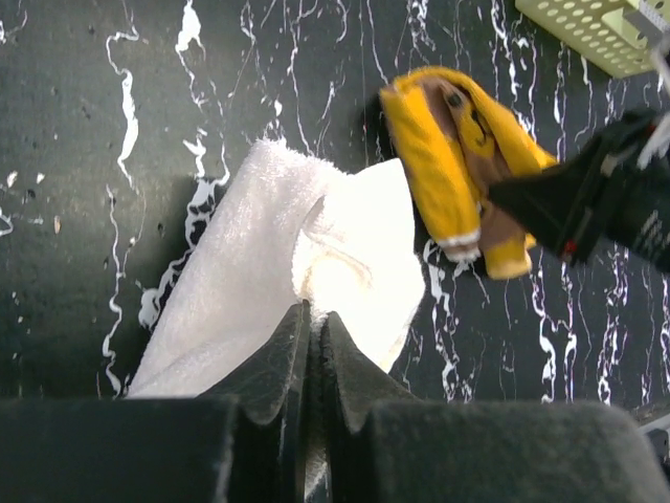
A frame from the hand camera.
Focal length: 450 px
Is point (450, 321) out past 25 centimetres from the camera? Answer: Yes.
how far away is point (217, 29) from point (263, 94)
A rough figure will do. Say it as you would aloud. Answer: Five centimetres.
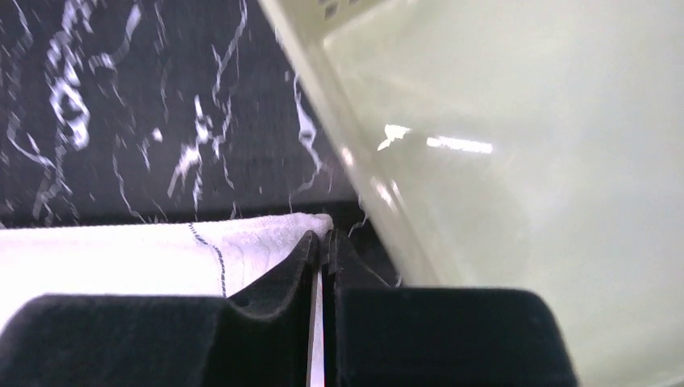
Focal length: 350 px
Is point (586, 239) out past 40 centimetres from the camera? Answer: No.
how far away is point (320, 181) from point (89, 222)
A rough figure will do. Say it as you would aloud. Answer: Sixteen centimetres.
